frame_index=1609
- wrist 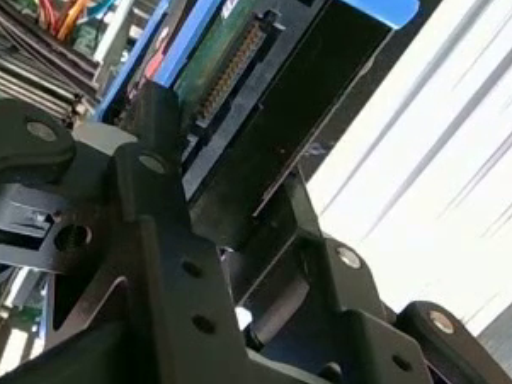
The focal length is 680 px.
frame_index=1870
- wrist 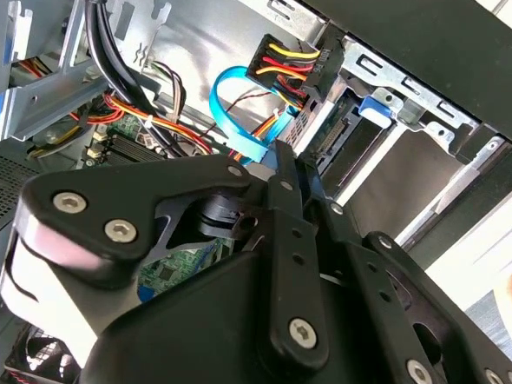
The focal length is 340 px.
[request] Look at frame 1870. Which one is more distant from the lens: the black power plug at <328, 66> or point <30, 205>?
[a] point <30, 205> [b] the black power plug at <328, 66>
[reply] b
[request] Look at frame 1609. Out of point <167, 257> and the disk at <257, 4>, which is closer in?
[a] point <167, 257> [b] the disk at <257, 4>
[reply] a
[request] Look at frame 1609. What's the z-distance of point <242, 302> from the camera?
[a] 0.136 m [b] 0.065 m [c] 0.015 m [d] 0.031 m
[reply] a
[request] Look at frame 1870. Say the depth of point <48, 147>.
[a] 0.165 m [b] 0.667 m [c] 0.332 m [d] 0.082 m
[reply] c
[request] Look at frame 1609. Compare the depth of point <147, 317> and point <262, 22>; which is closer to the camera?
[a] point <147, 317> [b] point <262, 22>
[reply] a
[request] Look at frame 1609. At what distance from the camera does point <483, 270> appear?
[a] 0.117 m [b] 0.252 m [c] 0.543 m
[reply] c
